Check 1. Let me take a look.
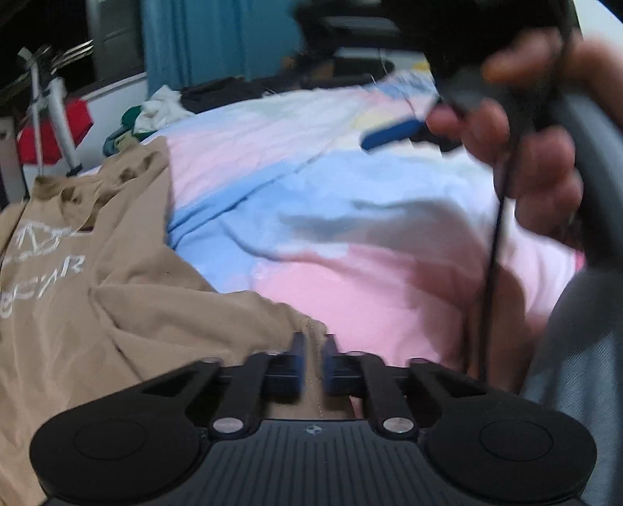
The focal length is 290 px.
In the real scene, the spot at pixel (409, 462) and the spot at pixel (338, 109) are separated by 60.7 cm, point to point.
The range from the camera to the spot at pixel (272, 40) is 150.3 cm.
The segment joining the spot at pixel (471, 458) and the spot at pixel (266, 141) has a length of 40.6 cm.
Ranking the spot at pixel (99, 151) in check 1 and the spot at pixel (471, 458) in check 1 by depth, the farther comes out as the spot at pixel (99, 151) in check 1.
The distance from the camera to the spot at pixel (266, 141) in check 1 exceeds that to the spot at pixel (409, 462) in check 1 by 32.7 cm.
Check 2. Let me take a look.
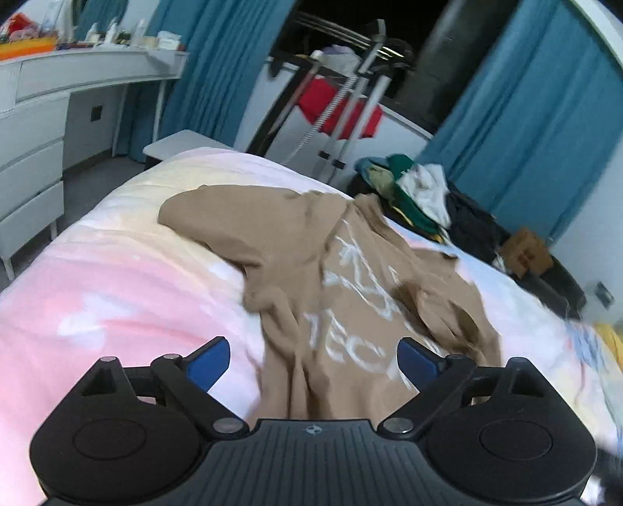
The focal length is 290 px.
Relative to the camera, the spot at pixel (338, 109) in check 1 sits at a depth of 53.1 cm.
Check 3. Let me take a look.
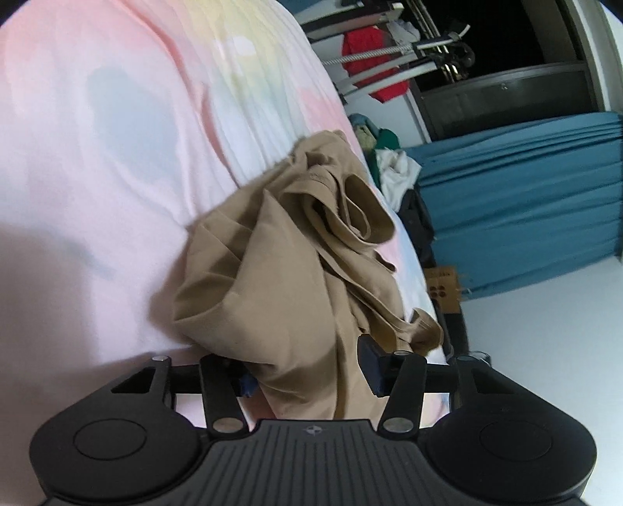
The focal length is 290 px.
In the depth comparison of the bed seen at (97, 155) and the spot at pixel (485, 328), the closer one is the bed seen at (97, 155).
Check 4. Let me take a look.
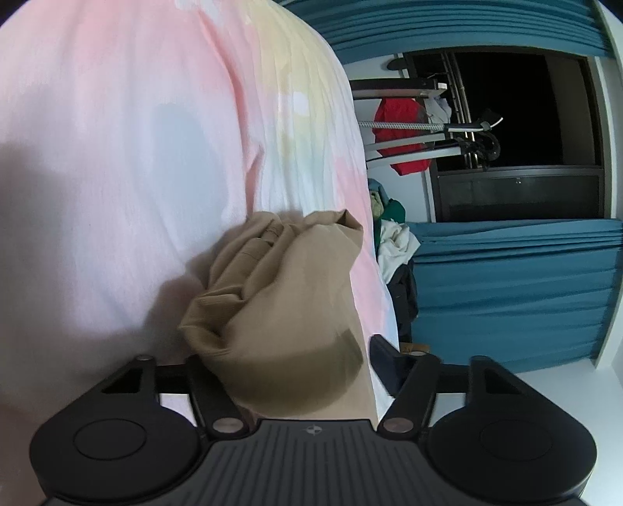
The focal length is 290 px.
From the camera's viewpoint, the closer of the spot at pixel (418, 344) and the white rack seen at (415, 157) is the white rack seen at (415, 157).
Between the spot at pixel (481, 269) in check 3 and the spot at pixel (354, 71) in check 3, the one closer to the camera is the spot at pixel (354, 71) in check 3.
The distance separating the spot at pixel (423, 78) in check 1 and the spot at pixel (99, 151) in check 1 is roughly 165.3 cm.
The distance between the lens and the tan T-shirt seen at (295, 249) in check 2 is 35.5 cm.
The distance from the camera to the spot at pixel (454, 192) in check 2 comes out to 130.6 cm.
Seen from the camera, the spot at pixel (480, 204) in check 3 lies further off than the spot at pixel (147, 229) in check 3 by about 155.2 cm.
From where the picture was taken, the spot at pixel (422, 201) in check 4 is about 165.4 cm away.
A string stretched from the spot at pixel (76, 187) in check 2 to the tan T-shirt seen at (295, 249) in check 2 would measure 164.7 cm.
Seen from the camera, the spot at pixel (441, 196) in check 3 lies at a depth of 172.3 cm.
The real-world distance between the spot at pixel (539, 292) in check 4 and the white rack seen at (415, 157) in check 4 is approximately 144.3 cm.
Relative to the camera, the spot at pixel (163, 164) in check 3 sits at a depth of 14.6 cm.
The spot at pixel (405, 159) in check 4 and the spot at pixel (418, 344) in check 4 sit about 146.0 cm from each other.
